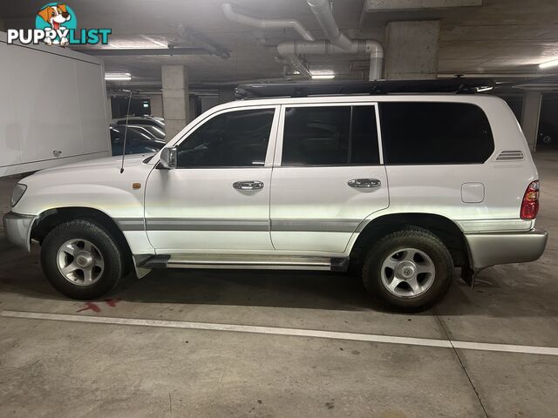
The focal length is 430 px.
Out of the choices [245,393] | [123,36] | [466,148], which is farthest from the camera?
[123,36]

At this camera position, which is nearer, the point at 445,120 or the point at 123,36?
the point at 445,120

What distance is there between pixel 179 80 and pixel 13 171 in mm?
13429

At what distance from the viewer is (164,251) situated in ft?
13.6

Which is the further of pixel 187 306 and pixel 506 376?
pixel 187 306

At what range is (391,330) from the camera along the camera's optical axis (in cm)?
372

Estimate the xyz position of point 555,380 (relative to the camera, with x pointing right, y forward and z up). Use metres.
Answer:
(1.95, 3.01, -1.21)

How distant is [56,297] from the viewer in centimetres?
443

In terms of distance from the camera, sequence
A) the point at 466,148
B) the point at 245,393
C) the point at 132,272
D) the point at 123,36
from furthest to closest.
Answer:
1. the point at 123,36
2. the point at 132,272
3. the point at 466,148
4. the point at 245,393

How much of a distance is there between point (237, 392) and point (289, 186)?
5.80 feet

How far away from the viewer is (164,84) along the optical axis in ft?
57.3

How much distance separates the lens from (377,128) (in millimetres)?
3879

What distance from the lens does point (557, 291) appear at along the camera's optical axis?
4645 mm

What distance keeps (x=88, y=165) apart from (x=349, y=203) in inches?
104

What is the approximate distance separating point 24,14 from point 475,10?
372 inches

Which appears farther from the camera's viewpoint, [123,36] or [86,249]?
[123,36]

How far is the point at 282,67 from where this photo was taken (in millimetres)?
17562

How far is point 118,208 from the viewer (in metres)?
4.05

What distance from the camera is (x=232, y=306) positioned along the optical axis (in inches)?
166

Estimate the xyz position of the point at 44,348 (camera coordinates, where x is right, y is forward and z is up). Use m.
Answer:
(-1.88, 3.43, -1.13)

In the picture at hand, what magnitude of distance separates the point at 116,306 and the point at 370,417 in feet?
8.90

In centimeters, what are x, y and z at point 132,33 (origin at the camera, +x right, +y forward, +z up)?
(-385, 1125, 464)

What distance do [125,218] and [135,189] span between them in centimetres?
29
